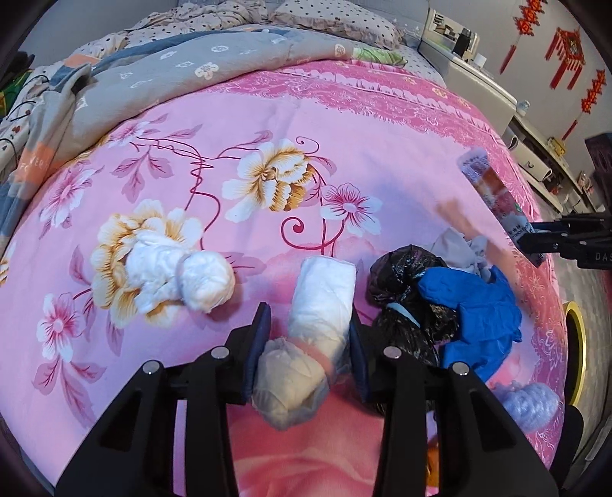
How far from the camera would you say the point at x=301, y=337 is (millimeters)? 88 mm
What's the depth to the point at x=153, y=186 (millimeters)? 189 mm
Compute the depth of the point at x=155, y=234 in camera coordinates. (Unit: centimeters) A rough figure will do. 14 cm
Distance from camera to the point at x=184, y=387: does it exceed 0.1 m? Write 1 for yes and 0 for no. 0
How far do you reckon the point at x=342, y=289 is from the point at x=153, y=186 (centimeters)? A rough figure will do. 20 cm
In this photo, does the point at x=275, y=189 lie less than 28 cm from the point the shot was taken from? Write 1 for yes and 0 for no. 1
